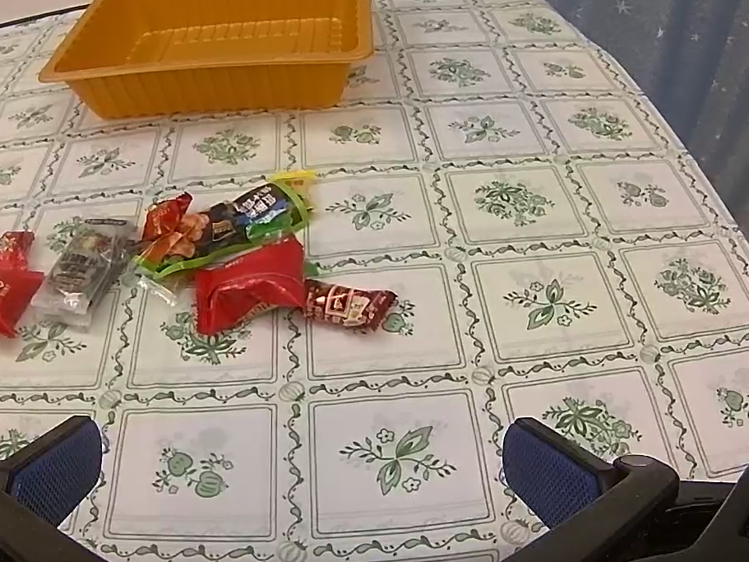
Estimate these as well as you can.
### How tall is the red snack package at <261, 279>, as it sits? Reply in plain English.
It stands 1.2 inches high.

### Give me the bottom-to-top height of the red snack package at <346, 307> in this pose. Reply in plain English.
I'd say 0.6 inches.

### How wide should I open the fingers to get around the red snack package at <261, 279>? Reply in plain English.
I'd estimate 1.3 inches.

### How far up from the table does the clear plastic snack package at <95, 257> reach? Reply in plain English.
It's 0.8 inches tall.

